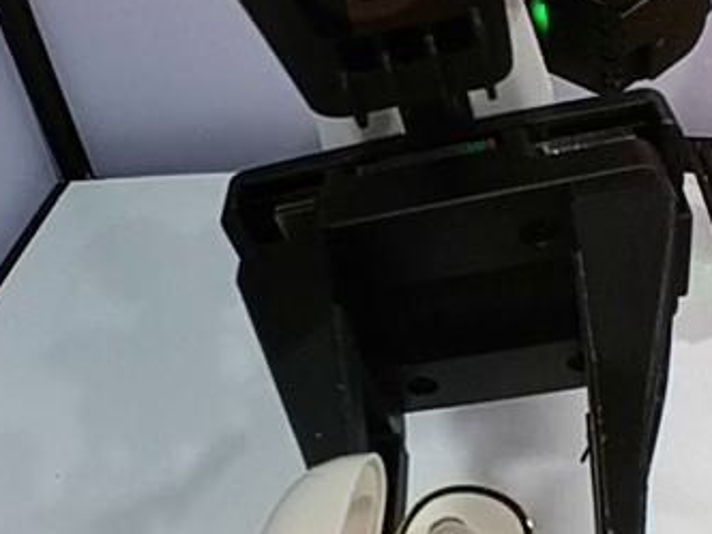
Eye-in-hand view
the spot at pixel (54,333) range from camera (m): 0.637
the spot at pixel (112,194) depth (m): 0.800
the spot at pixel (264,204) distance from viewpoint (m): 0.167
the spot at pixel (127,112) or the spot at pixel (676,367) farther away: spot at pixel (127,112)
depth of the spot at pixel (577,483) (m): 0.467
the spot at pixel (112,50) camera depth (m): 0.770
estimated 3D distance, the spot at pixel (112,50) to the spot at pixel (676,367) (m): 0.652
